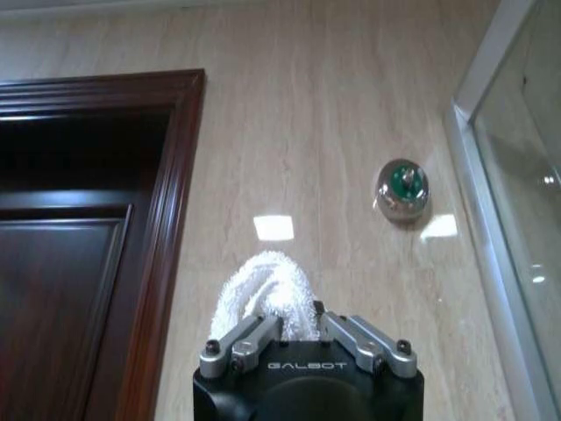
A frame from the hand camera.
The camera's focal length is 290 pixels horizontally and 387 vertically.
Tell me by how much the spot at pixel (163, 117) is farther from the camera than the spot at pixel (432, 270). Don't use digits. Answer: Thirteen centimetres
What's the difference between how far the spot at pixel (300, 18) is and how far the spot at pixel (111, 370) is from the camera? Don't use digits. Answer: Eighteen centimetres
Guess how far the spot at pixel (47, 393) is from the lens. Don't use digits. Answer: Fifty-two centimetres
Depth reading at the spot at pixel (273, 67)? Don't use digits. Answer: Sixty-four centimetres
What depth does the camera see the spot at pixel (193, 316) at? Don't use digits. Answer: Forty-six centimetres
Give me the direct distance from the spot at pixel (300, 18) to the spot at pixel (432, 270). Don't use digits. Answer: Fifty-three centimetres
